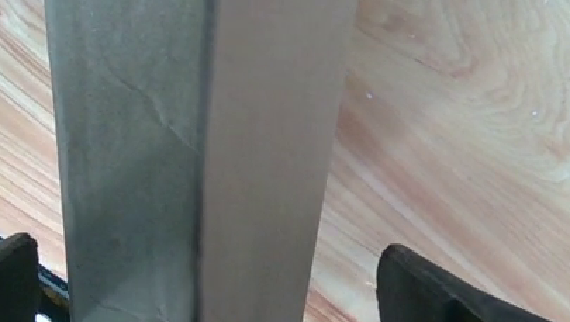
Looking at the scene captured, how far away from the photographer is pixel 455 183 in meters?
0.224

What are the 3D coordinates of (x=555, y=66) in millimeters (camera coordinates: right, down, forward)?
(87, -31, 205)

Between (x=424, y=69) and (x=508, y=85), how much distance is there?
2.9 cm

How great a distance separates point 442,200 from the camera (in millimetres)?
226

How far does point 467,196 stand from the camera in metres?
0.226

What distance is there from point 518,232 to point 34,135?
7.16 inches

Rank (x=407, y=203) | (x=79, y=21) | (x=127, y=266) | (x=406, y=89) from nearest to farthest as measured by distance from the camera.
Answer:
1. (x=79, y=21)
2. (x=127, y=266)
3. (x=406, y=89)
4. (x=407, y=203)

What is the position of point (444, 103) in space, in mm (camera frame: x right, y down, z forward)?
(53, -19, 209)

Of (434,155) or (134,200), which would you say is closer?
(134,200)

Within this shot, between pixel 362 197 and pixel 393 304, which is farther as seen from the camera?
pixel 362 197

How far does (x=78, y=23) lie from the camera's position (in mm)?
99

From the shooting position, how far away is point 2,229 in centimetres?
22.4

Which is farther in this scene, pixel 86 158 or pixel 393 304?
pixel 393 304

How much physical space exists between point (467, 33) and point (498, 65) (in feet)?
0.052

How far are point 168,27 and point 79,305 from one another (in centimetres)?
6.4

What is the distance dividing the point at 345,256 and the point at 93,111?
0.149m

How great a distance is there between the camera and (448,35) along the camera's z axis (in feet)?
0.651

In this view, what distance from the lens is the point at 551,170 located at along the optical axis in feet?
0.732

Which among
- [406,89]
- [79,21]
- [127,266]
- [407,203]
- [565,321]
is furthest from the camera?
[565,321]

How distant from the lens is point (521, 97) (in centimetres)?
21.0

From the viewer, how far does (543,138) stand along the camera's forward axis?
0.217 meters

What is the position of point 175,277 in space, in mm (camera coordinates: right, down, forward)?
(-22, 24, 120)

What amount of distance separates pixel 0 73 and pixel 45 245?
70 mm
